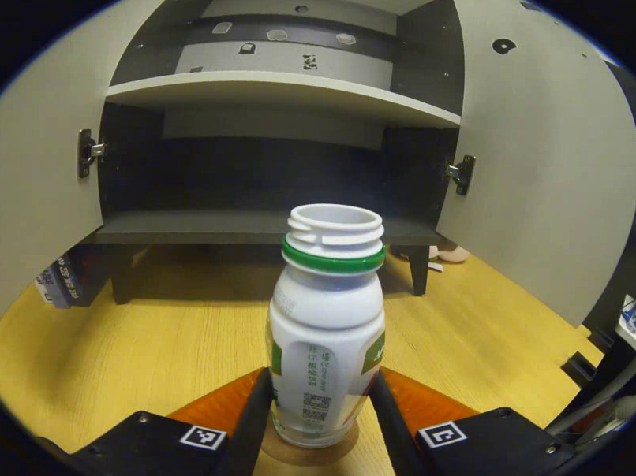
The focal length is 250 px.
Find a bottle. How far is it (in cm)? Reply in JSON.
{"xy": [327, 328], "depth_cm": 8.6}
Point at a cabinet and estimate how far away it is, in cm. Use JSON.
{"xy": [283, 92], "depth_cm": 25.1}
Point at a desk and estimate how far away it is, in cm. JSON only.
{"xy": [132, 351], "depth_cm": 21.0}
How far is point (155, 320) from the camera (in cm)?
26.5
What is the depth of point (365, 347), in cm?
9.3
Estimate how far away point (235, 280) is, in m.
0.375
